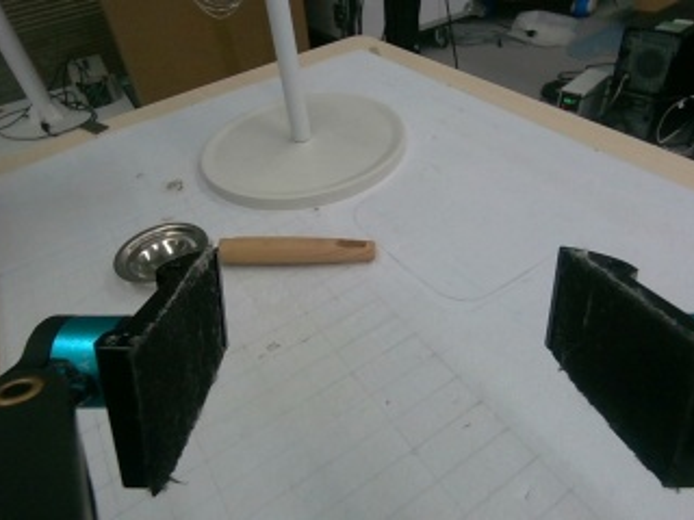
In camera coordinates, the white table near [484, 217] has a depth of 377 mm.
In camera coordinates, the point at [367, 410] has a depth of 265 mm.
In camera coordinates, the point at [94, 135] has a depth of 577 mm.
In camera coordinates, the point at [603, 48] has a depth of 2191 mm.
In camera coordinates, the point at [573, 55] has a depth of 2179 mm.
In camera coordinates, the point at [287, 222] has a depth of 401 mm.
